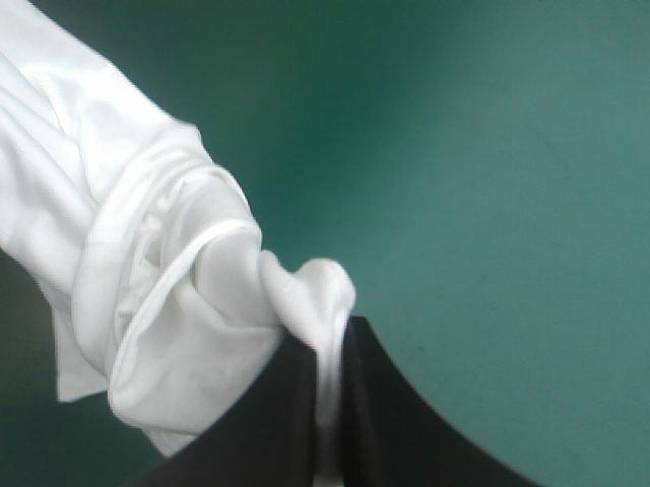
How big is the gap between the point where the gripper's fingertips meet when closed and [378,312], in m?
0.310

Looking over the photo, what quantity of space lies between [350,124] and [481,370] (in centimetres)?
26.4

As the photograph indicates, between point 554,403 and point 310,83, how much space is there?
37.7 cm

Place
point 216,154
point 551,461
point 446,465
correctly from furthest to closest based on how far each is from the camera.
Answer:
point 216,154 > point 551,461 > point 446,465

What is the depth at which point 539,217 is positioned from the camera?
461 mm

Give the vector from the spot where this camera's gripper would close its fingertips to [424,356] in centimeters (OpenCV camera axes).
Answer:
(8.0, 7.9, 28.7)

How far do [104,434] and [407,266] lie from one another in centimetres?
28.8

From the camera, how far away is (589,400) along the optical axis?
394 millimetres

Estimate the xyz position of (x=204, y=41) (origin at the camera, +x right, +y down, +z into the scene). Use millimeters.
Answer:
(-133, -200, 564)

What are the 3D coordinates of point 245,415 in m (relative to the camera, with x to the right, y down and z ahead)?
(-0.012, 0.030, 0.077)

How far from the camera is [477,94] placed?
0.525 m

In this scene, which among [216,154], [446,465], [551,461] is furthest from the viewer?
[216,154]

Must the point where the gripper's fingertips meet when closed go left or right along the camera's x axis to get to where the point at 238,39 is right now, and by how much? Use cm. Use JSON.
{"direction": "left", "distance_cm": 9.7}

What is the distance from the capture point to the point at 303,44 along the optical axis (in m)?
0.562

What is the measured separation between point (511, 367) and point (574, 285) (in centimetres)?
9.3

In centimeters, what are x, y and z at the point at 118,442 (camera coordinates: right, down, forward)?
(-16.6, 18.1, 41.0)

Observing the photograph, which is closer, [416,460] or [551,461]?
[416,460]

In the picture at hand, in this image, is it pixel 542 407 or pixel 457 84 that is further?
pixel 457 84

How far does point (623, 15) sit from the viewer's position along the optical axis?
0.568 metres

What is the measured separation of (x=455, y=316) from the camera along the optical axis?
0.423 m

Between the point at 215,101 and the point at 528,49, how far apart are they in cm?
34.2

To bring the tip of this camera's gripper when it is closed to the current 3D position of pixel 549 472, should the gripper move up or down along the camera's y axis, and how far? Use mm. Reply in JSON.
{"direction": "down", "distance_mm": 155}

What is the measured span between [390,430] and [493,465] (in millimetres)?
15

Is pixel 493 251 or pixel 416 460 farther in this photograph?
pixel 493 251

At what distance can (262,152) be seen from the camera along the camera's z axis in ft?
1.647

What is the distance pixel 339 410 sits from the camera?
0.103 meters

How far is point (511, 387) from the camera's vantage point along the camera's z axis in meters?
0.398
